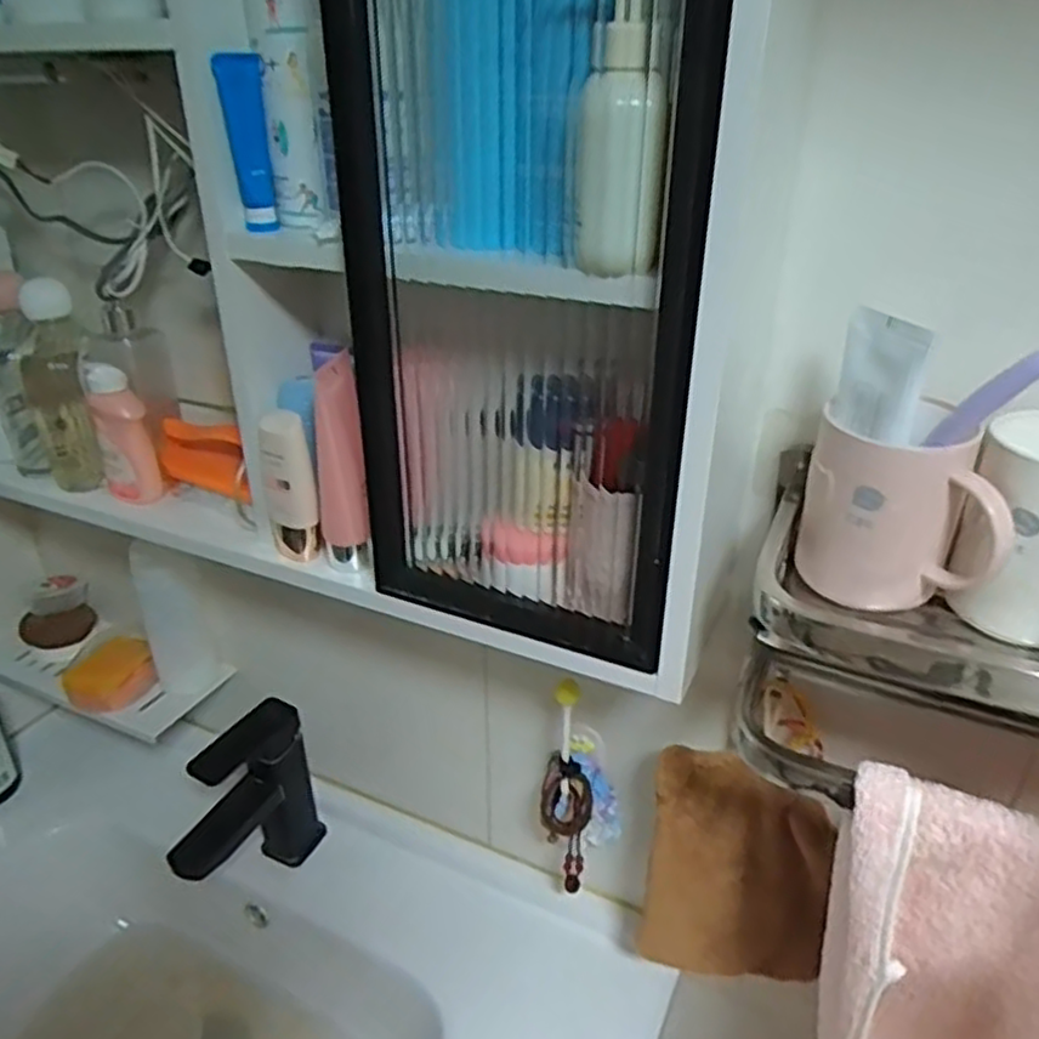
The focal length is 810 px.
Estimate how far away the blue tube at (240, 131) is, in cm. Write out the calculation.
Edges: (234, 52), (255, 233)
True size ≈ 11.2 cm
Size in the image = √((255 - 234)² + (233 - 52)²) = 182 px
Distance from the camera = focal length × true size / size in the image = 810 × 11.2 / 182 = 49.8 cm
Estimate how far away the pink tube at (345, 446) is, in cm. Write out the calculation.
Edges: (331, 355), (347, 571)
True size ≈ 14.8 cm
Size in the image = √((347 - 331)² + (571 - 355)²) = 217 px
Distance from the camera = focal length × true size / size in the image = 810 × 14.8 / 217 = 55.2 cm
